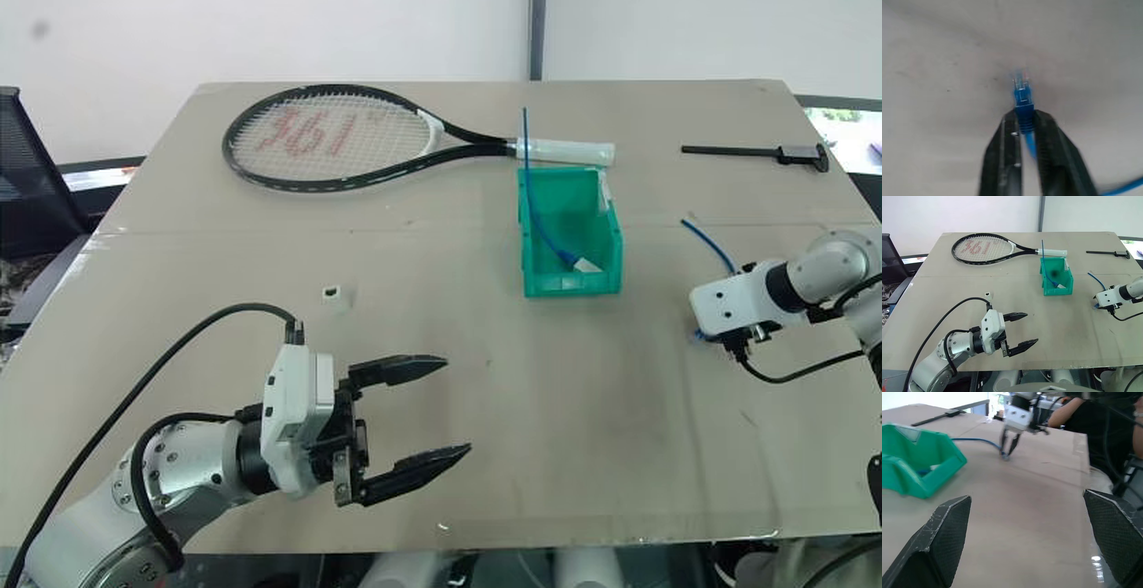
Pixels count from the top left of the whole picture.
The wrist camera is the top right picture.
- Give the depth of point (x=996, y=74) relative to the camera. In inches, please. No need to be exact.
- Looks like 4 inches.
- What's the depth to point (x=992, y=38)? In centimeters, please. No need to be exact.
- The camera is 9 centimeters from point (x=992, y=38).
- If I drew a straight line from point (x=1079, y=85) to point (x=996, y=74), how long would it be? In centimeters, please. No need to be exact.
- It comes to 5 centimeters.
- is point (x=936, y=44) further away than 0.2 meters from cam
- No
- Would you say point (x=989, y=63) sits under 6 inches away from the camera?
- Yes
